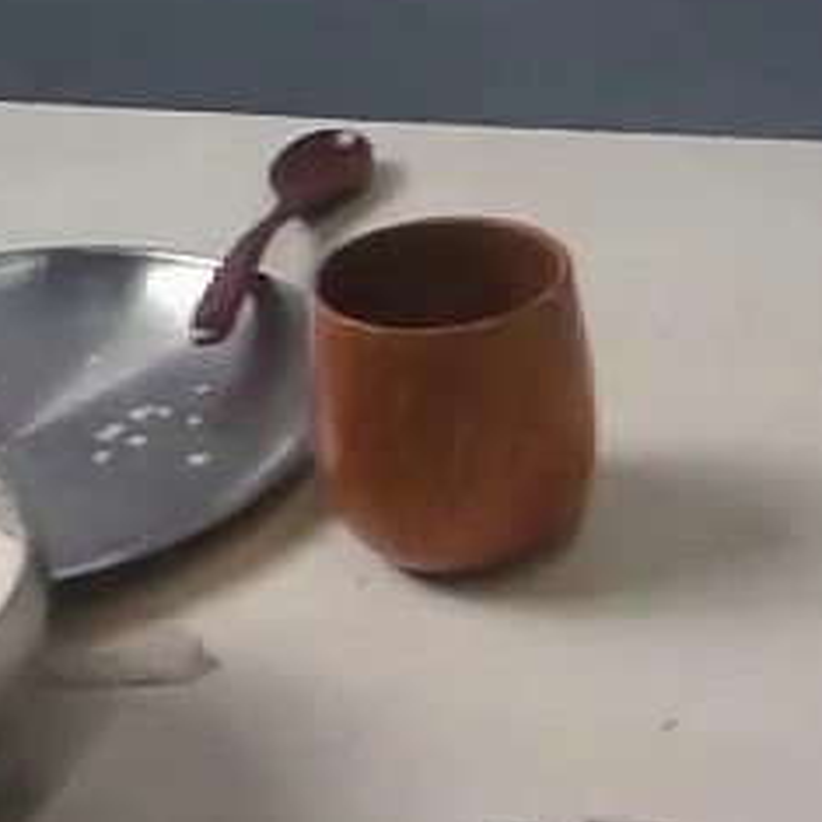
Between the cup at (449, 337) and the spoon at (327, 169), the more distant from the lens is the spoon.
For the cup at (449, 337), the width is 6.8 centimetres.
